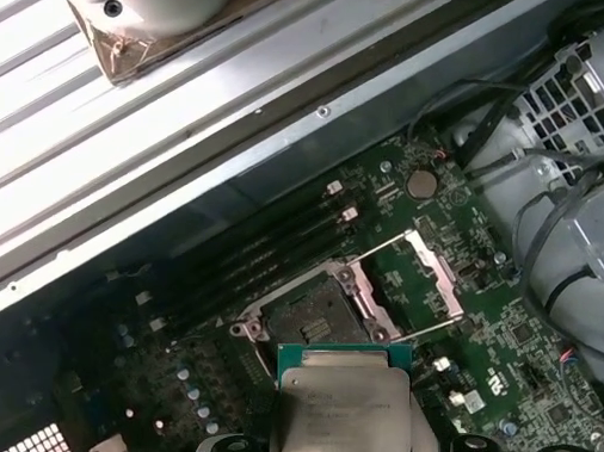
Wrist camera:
need distance the cpu cover near (421, 283) to the spot at (303, 301)
Give it in mm.
=> It's about 82 mm.
What's the extra depth of the spot at (303, 301) beyond the spot at (283, 437), in mm?
=> The spot at (303, 301) is 169 mm farther back.
Give me the depth of the spot at (296, 60). Give it in mm.
=> About 364 mm from the camera.
the spot at (513, 187) further from lens than the spot at (390, 50)
Write 1 for yes and 0 for no.
=> 1
how far is the spot at (16, 206) from the spot at (513, 187) in real life
Give it in mm.
=> Looks like 376 mm.
Which is further into the scene, the spot at (74, 414) or the spot at (16, 206)?
=> It would be the spot at (16, 206).
